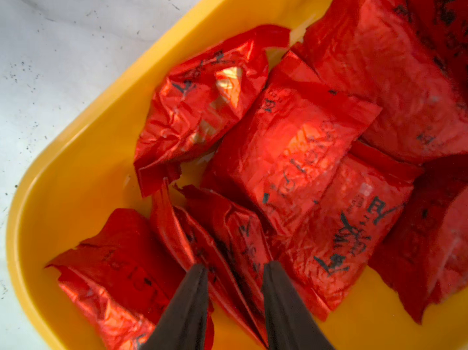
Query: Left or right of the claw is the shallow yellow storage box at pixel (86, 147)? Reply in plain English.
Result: Looks like left.
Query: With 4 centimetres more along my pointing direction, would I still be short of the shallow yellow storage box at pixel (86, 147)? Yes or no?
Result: No.
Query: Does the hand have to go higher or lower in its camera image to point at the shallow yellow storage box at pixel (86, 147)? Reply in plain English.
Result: It has to go up to point at the shallow yellow storage box at pixel (86, 147).
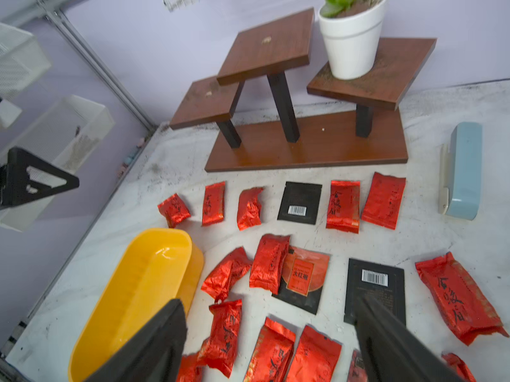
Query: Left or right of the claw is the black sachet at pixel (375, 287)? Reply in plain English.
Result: Looks like right.
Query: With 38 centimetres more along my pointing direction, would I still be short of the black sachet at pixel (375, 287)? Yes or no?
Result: No.
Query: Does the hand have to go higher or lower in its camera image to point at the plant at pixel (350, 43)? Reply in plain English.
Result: It has to go up to point at the plant at pixel (350, 43).
